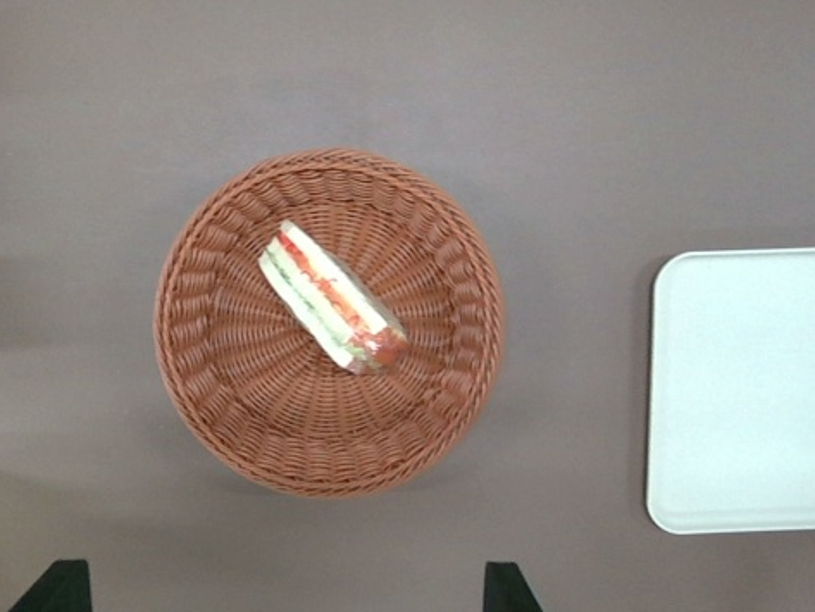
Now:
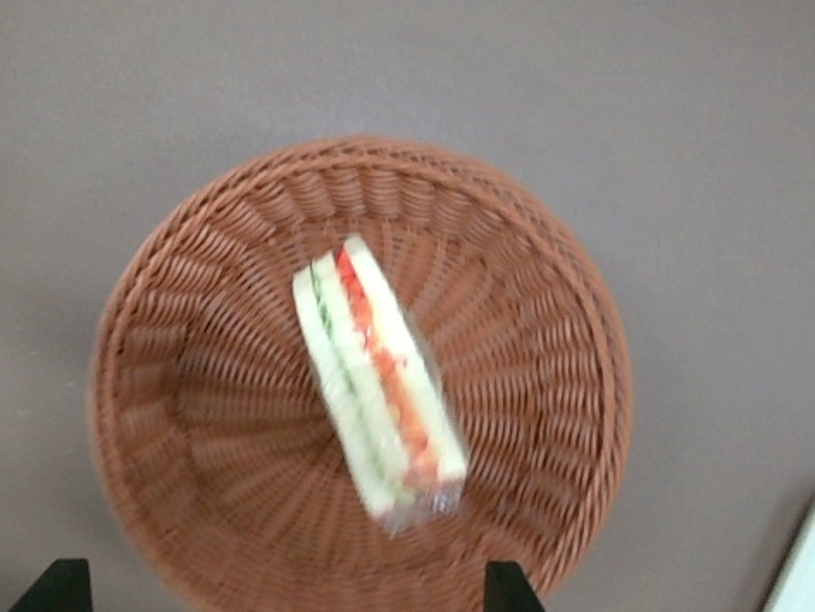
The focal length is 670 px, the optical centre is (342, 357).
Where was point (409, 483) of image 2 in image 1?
[356, 341]
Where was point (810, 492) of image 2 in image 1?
[650, 275]
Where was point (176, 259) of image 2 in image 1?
[184, 275]
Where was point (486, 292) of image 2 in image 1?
[382, 223]
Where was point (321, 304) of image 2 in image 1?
[279, 268]
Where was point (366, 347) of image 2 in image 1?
[311, 280]
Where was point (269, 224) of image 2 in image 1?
[232, 234]
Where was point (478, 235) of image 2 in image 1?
[360, 190]
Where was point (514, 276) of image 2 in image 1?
[394, 207]
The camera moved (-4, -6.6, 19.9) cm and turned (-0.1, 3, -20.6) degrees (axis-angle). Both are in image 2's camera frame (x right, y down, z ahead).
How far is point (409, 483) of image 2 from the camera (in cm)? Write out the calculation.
Same point in image 1: (356, 341)
Lens distortion: small
Without the rotation = (356, 341) rotated by (0.1, -3, 20.6) degrees = (327, 340)
Shift in y = 340 - 483 = -143 px
Pixels from centre = 340 - 357 = -17 px
Depth = (focal length * move down - pixels from centre * move ahead) / shift = (670 * (-6.6) - (-17) * 19.9) / (-143) = (-4422 - (-338.3)) / (-143) = -4083.7 / (-143) = 28.6 cm
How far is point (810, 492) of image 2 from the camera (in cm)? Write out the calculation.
Same point in image 1: (650, 275)
Lens distortion: small
Without the rotation = (650, 275) rotated by (0.1, -3, 20.6) degrees = (618, 381)
Shift in x = 618 - 810 = -192 px
Pixels from centre = 618 - 342 = 276 px
Depth = (focal length * move right - pixels from centre * move ahead) / shift = (670 * (-4) - 276 * 19.9) / (-192) = (-2680 - 5492.4) / (-192) = -8172.4 / (-192) = 42.6 cm
